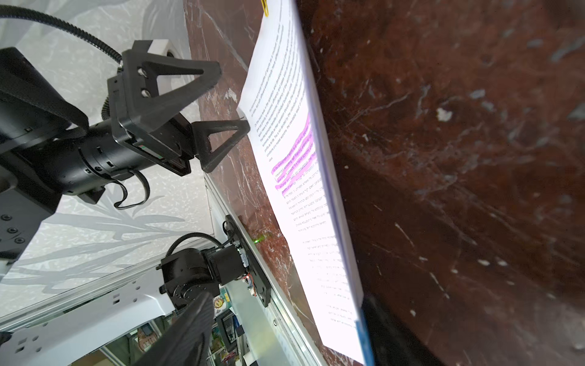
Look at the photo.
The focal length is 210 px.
I need the approach-axis distance from the fingertips to the purple-marked document at pixel (279, 102). Use metres. Answer in JSON. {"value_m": 0.143}
How far should the hand move laterally to line up with the purple-marked document at pixel (279, 102) in metres? Answer in JSON. Positive means right. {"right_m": -0.008}
Please tell me how far I should go up or down in the gripper's own frame to center on the purple-marked document at pixel (279, 102). Use metres. Answer in JSON. Count down as positive. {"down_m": -0.066}
